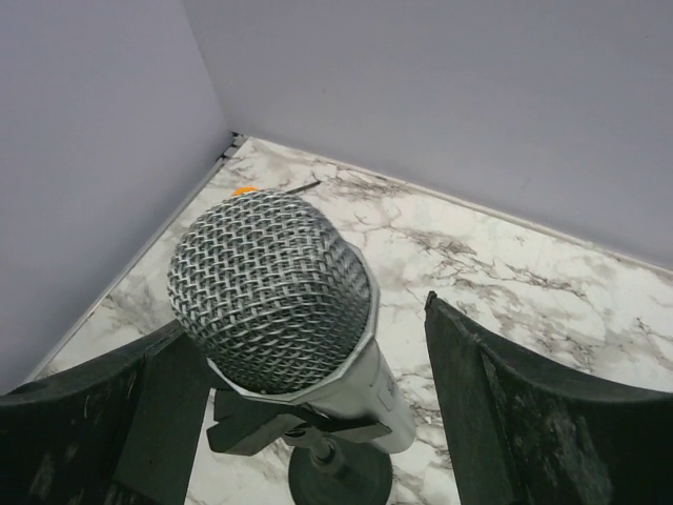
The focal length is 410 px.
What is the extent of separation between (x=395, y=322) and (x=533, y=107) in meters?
0.299

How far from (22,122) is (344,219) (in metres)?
0.410

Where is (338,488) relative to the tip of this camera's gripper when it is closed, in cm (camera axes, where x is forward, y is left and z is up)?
(26.8, -0.5, -21.8)

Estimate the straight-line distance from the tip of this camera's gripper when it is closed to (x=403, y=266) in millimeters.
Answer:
431

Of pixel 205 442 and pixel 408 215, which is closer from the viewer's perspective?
pixel 205 442

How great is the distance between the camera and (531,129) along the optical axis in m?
0.487

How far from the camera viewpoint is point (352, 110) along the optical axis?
0.600 m

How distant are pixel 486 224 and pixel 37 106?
58.6 cm

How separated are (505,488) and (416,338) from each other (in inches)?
17.34

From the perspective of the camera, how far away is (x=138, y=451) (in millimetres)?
87

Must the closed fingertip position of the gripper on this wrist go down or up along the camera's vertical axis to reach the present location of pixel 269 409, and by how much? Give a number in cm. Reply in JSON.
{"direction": "down", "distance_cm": 4.6}

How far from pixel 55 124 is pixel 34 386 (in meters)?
0.531

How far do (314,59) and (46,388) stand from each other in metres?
0.562

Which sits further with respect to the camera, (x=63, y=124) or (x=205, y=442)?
(x=63, y=124)

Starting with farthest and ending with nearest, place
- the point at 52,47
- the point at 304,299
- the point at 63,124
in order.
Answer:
the point at 63,124, the point at 52,47, the point at 304,299

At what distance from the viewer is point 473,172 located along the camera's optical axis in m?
0.581

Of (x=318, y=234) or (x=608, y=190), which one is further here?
(x=608, y=190)

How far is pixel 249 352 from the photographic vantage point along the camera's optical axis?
0.280 feet

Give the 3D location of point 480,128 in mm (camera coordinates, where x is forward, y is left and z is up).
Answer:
(519, -178, 159)

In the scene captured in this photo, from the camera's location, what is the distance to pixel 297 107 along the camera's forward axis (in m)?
0.648

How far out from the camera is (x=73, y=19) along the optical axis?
469 mm

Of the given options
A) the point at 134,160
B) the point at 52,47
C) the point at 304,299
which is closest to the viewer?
the point at 304,299

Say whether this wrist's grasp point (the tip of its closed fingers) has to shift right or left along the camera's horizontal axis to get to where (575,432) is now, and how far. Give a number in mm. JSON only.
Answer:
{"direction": "right", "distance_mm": 38}

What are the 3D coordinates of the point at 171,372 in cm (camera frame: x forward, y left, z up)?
(10.5, 4.3, -3.0)

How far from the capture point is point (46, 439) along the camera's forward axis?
0.060 metres

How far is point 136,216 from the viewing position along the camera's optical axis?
2.105 ft

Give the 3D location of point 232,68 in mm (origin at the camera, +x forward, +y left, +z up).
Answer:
(646, 168, 292)
